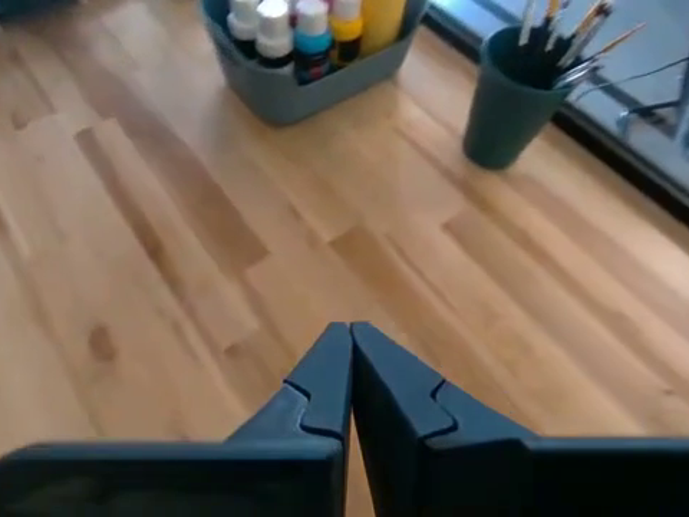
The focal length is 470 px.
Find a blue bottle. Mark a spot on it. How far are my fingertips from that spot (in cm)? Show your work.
Where the fingertips would meet: pixel (357, 338), depth ≈ 10.9 cm
Blue bottle: pixel (310, 33), depth ≈ 41.6 cm
Forward = object depth − fingertip depth = 41.6 − 10.9 = 30.7 cm
Right of the fingertips ≈ -1.2 cm
Down from the fingertips ≈ -22.0 cm
Straight-line distance = √(forward² + right² + down²) = √(30.7² + (-1.2)² + (-22.0)²) = 37.8 cm
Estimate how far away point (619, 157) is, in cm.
44.2
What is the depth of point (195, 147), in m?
0.459
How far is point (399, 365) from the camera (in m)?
0.080
